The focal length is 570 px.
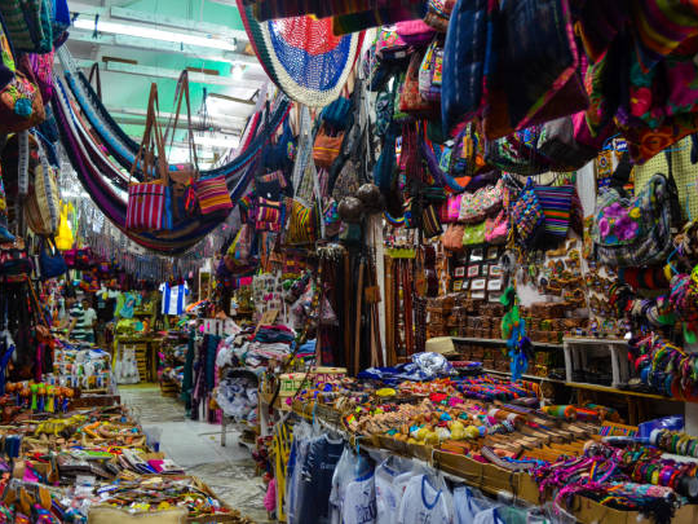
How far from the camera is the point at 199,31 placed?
5983mm

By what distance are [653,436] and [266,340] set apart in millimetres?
4480

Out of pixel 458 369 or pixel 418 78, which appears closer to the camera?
pixel 418 78

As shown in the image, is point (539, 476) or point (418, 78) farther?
point (418, 78)

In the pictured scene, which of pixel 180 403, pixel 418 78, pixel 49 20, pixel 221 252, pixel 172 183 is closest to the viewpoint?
pixel 49 20

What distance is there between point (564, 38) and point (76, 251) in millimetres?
11564

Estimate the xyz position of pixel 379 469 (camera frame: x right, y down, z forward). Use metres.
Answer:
(0.14, 0.98, 2.71)

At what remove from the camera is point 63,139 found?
395 cm

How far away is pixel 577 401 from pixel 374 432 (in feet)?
10.8

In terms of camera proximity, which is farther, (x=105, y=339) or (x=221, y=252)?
(x=105, y=339)

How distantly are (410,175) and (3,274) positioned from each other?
3.00 meters

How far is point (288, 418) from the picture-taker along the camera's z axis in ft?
13.2

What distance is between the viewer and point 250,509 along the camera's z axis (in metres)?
4.58

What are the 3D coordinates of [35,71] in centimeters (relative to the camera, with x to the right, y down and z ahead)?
(-127, -77, 229)

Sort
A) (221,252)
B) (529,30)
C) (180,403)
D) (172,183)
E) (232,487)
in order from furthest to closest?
(180,403) > (221,252) > (232,487) > (172,183) > (529,30)

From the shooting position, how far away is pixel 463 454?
230cm

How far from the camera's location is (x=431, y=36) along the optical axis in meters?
2.70

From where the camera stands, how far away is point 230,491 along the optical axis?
508 cm

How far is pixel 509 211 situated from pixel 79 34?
4953 millimetres

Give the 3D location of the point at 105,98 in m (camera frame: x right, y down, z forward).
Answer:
(-4.01, -2.68, 9.32)

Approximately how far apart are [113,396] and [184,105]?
5.53m

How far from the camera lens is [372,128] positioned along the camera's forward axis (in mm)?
4394

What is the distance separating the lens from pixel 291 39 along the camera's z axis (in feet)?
7.88
